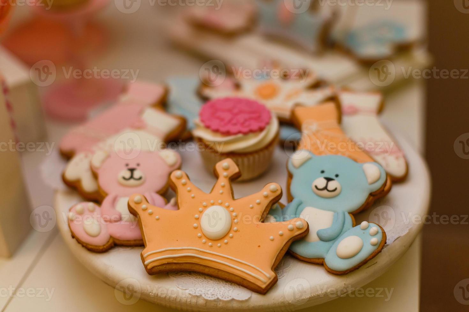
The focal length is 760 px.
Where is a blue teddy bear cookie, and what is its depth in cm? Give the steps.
Pixel: (334, 209)
Edge pixels: (322, 156), (348, 272)
Size in the image = √((348 − 322)² + (272 − 156)²) = 119 px
Actual size ≈ 7.4 cm
Distance from the camera = focal length × actual size ÷ size in the image = 760 × 7.4 ÷ 119 = 47.3 cm
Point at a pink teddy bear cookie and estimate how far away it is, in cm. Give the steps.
Pixel: (117, 194)
Edge pixels: (81, 244), (163, 149)
Size in the image = √((163 − 81)² + (244 − 149)²) = 125 px
Actual size ≈ 8.1 cm
Distance from the camera = focal length × actual size ÷ size in the image = 760 × 8.1 ÷ 125 = 49.2 cm
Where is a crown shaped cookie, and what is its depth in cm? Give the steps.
Pixel: (217, 231)
Edge pixels: (130, 210), (304, 236)
Size in the image = √((304 − 130)² + (236 − 210)²) = 176 px
Actual size ≈ 10.5 cm
Distance from the camera = focal length × actual size ÷ size in the image = 760 × 10.5 ÷ 176 = 45.3 cm
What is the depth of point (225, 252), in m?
0.45
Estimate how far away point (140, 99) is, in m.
0.57
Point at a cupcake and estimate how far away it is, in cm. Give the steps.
Pixel: (237, 134)
Edge pixels: (199, 117), (273, 150)
Size in the image = √((273 − 199)² + (150 − 117)²) = 81 px
Actual size ≈ 5.5 cm
Distance from the camera = focal length × actual size ÷ size in the image = 760 × 5.5 ÷ 81 = 51.6 cm
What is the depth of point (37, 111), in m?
0.63
